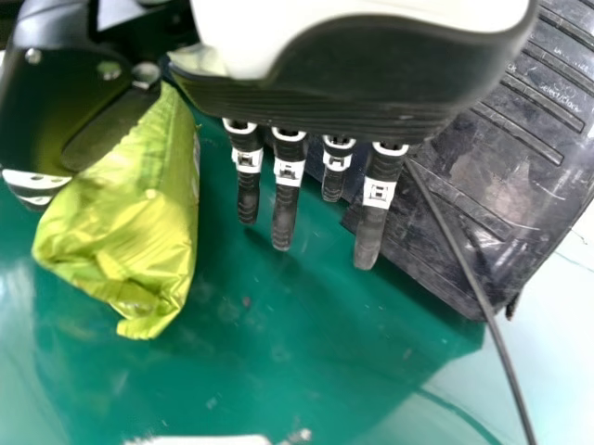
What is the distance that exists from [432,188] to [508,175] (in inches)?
1.47

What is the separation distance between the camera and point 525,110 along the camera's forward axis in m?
0.13

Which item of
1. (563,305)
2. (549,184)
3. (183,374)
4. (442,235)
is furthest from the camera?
(563,305)

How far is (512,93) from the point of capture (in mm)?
135

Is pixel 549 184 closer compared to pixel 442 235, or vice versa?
pixel 549 184

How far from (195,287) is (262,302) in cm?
2.9

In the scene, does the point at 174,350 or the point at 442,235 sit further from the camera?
the point at 442,235

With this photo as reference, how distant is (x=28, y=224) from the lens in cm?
11.7

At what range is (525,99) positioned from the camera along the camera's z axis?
133 mm

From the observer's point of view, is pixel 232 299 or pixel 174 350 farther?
pixel 232 299

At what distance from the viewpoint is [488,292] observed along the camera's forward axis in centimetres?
16.5

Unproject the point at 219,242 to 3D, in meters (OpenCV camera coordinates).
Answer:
(-0.050, 0.012, 0.163)

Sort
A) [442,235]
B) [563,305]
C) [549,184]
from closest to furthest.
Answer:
[549,184] → [442,235] → [563,305]

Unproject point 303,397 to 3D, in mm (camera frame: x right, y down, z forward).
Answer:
(-7, 66, 116)

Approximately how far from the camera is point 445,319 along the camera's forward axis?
7.26 inches

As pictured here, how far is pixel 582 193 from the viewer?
13.2cm

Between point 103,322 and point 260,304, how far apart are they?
0.210 ft

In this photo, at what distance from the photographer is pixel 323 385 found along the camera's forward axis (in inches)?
4.89

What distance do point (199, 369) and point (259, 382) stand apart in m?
0.02

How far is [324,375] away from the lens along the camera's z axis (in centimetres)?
12.8

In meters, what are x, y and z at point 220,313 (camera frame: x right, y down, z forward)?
(-0.041, 0.038, 0.132)

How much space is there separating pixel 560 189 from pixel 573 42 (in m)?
0.07

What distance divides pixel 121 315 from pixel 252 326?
5.1 cm
